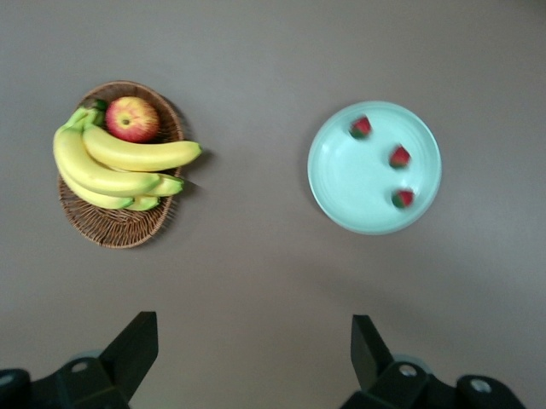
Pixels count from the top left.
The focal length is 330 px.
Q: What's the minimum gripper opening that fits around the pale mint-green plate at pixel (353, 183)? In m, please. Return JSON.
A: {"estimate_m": 0.201}
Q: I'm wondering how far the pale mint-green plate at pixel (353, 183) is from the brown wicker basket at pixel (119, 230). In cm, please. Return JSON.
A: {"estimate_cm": 41.1}
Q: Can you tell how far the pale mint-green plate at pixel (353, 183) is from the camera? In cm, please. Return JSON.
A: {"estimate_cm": 53.4}
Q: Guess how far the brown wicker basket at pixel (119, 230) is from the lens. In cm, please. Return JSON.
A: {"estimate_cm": 58.0}
